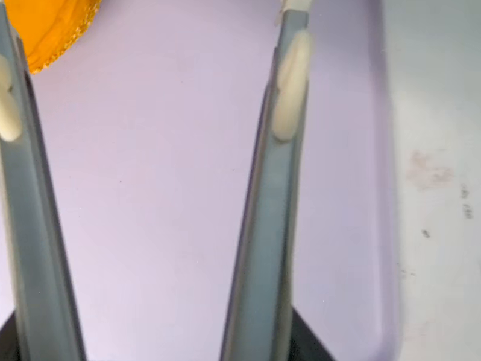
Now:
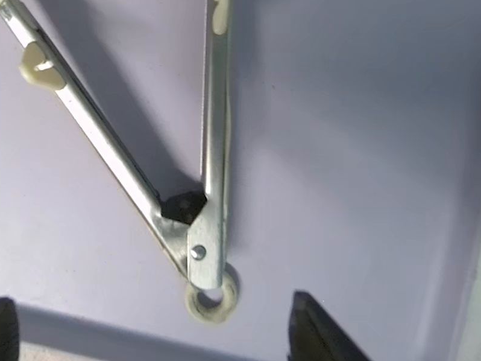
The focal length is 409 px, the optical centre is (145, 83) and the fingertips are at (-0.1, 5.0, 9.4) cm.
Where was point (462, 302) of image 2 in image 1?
[398, 295]
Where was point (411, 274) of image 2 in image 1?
[360, 282]
